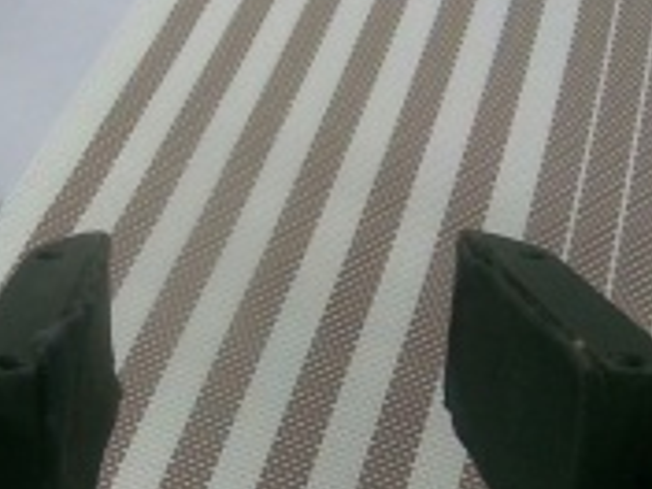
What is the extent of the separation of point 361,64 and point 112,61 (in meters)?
0.085

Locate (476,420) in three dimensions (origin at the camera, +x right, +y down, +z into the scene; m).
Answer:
(0.017, 0.020, 0.096)

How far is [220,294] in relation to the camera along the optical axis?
0.741ft

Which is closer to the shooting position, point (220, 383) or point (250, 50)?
point (220, 383)

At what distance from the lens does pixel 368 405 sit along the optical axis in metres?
0.210

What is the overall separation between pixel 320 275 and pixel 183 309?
0.130 feet

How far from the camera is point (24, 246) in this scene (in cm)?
23.2

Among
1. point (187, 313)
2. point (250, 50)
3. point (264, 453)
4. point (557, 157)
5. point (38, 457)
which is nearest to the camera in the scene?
point (38, 457)

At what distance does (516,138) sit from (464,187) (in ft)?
0.083

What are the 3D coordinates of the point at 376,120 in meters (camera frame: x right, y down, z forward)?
(0.015, -0.040, 0.262)

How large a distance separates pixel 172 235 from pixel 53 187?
1.70 inches

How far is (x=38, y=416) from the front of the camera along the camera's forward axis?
0.069 m

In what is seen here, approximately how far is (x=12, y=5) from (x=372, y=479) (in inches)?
8.40

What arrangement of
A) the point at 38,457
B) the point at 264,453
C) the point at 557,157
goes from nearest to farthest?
1. the point at 38,457
2. the point at 264,453
3. the point at 557,157

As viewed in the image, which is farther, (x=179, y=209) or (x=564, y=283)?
(x=179, y=209)

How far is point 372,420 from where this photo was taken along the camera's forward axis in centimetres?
20.8

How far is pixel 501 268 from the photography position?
0.094m

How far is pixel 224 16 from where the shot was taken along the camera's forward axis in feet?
0.937

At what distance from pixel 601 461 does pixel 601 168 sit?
19.2 cm

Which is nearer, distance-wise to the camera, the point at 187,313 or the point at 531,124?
the point at 187,313

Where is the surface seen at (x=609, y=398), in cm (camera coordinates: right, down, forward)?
(2.4, 1.3, 7.4)

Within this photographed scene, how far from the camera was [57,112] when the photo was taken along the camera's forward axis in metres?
0.260

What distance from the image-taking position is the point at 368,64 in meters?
0.274
